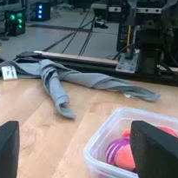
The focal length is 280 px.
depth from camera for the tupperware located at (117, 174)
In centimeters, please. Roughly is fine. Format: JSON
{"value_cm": 32}
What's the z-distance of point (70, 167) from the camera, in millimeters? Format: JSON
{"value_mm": 387}
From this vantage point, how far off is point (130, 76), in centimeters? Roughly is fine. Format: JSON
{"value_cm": 76}
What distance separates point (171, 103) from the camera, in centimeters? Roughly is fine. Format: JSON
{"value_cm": 63}
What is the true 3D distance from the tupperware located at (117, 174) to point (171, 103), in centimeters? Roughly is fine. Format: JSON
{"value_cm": 36}
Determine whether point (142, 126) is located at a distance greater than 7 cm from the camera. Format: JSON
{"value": true}
